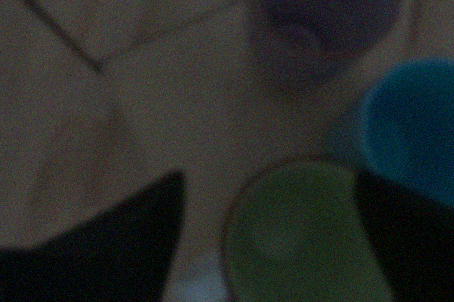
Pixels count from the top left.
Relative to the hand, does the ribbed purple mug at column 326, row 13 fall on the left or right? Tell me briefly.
Easy: right.
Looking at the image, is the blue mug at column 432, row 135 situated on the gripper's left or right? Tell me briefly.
It's right for the blue mug at column 432, row 135.
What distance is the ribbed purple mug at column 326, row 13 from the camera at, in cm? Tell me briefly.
24.5 centimetres or so.
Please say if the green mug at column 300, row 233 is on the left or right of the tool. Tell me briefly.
That's right.
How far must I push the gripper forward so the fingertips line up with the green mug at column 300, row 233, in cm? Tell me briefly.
About 10.9 centimetres, forward only.
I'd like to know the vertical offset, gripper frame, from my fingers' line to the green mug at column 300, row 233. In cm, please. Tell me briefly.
You need 11.0 centimetres down.
